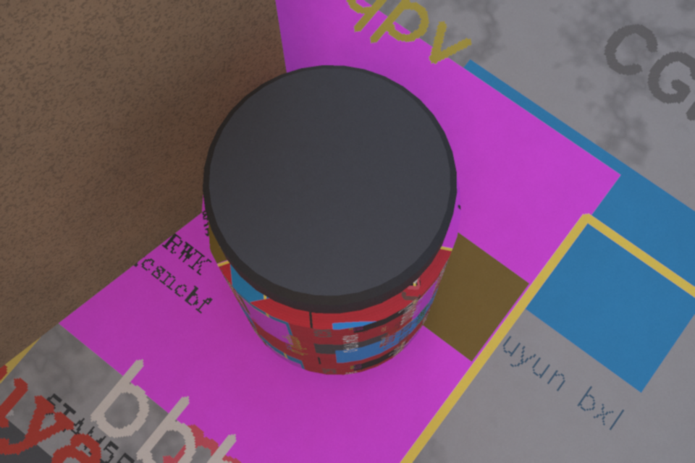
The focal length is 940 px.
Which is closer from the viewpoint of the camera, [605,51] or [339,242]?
[339,242]

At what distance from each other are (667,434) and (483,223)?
102 mm

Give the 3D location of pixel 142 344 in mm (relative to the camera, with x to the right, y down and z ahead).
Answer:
(-76, 42, 351)

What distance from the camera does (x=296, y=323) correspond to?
0.839 ft

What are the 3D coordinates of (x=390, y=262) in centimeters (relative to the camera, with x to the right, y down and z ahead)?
(1.1, 0.8, 24.0)

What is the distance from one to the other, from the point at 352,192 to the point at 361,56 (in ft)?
0.496

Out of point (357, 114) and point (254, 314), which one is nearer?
point (357, 114)

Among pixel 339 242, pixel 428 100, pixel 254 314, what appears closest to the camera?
pixel 339 242

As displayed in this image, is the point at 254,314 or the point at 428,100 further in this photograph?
the point at 428,100

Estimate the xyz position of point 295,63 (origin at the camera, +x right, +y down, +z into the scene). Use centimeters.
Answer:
(-2.1, -6.8, 38.3)

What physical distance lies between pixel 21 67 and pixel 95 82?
0.091 feet

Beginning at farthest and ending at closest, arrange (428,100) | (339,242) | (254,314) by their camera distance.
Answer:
(428,100)
(254,314)
(339,242)

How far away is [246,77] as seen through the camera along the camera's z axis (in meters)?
0.299

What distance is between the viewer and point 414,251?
0.791 feet

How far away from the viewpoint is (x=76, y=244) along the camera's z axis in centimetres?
31.0

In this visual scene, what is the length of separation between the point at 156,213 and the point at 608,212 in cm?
17.1

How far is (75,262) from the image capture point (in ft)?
1.052

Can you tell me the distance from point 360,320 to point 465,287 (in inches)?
4.31

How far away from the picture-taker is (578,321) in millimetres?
352

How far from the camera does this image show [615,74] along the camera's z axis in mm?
381

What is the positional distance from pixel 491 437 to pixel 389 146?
5.48 inches

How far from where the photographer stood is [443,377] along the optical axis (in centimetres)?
34.7

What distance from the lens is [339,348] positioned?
0.285 m
